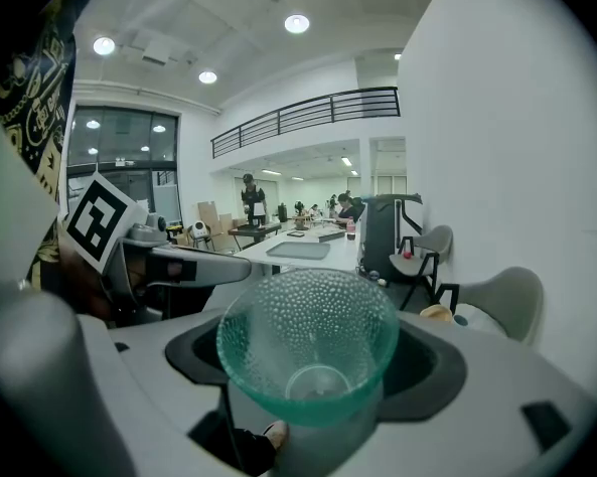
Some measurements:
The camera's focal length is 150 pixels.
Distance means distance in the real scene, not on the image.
- distance between point x=340, y=164 and point x=261, y=212: 4.40 m
- point x=299, y=182 to point x=435, y=185 dist: 6.93 m
- point x=299, y=182 camera distance: 7.62 m
- point x=231, y=129 z-depth: 4.33 m
- estimated depth of point x=292, y=140: 3.41 m
- depth reading for point x=435, y=185: 1.26 m
- point x=261, y=212 range from camera: 2.07 m
- point x=340, y=164 depth estimate: 5.15 m
